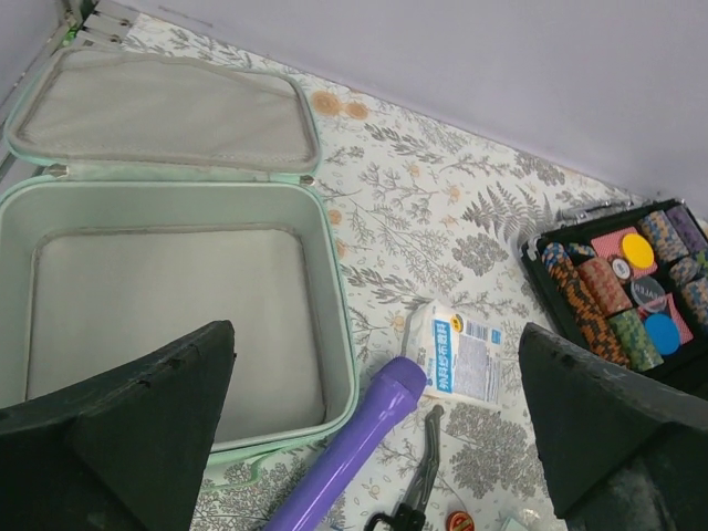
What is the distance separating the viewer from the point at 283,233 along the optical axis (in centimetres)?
49.4

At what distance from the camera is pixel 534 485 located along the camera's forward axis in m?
0.460

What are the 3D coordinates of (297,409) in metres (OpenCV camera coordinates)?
(-0.050, 0.128, 0.425)

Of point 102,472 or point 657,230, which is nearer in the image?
point 102,472

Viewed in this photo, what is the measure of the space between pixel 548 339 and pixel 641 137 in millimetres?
619

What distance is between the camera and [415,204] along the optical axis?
1.863ft

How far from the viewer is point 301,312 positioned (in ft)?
1.524

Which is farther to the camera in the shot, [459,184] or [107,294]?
[459,184]

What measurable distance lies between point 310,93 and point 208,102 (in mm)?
165

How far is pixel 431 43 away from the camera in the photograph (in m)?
0.548

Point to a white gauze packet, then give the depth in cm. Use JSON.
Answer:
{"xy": [464, 360], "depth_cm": 47.5}

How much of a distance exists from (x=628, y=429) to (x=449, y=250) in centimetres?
47.9

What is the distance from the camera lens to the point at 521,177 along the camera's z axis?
635 millimetres

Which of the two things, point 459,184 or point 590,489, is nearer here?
point 590,489

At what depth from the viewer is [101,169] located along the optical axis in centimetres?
38.7

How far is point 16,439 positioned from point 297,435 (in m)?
0.299

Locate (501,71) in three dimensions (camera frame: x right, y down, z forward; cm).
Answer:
(17.8, -23.3, 56.3)

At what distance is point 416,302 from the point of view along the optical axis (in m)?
0.511
